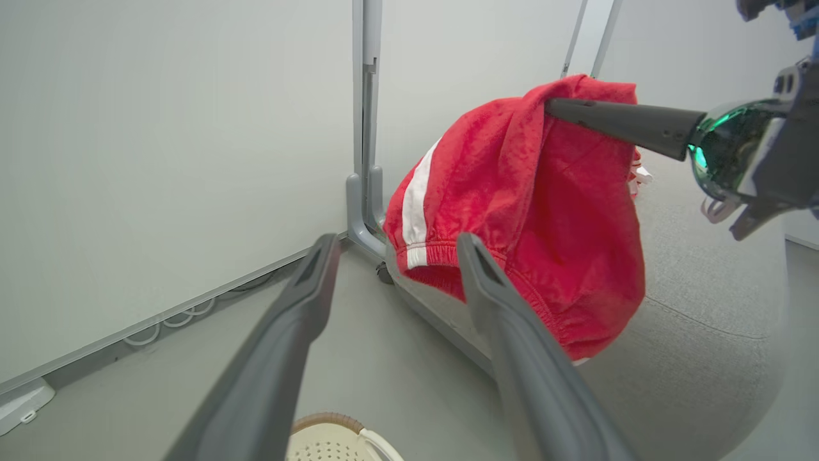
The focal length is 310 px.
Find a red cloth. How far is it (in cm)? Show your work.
Position in the image: (516, 181)
Edges: (384, 227), (635, 214)
Size in the image = sqrt((635 - 384)^2 + (227 - 214)^2) = 251 px
Actual size ≈ 16.7 cm
Distance from the camera = focal length * actual size / size in the image = 310 * 16.7 / 251 = 20.6 cm
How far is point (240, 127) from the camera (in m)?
0.541
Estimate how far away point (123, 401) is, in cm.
50.1
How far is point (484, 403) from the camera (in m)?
0.551
